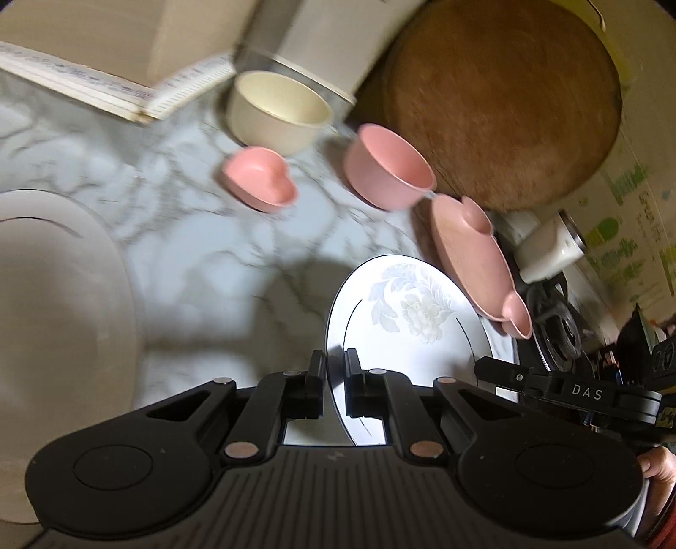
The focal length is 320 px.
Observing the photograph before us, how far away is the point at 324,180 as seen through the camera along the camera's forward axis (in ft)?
1.149

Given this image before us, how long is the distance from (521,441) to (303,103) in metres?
0.392

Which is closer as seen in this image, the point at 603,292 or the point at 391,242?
the point at 391,242

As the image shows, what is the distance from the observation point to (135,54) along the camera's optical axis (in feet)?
0.506

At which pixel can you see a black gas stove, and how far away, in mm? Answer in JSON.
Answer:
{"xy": [554, 334], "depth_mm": 440}

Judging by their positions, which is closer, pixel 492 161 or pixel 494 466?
pixel 494 466

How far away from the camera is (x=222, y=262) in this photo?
9.22 inches

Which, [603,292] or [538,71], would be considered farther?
[603,292]

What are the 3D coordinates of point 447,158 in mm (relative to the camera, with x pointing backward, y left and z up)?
(-431, -170, 186)

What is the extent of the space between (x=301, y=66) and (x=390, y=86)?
0.126m

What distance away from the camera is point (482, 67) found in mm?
301

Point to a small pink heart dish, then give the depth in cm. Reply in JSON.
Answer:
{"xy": [260, 178], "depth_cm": 29.6}

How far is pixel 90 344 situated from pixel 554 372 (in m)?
0.286

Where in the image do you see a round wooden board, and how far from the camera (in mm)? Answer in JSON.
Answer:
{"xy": [503, 97], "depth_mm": 329}

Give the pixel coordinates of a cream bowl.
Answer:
(277, 110)

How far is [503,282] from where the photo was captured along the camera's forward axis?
424 millimetres

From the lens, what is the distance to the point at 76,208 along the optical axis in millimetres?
154

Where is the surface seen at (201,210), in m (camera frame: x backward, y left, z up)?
(-0.247, 0.113, 0.060)

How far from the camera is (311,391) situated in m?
0.100

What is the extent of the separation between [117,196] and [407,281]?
240 millimetres

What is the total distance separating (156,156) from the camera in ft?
0.790

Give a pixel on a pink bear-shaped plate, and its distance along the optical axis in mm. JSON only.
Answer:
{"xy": [469, 262], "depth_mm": 432}

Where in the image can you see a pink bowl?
(387,169)
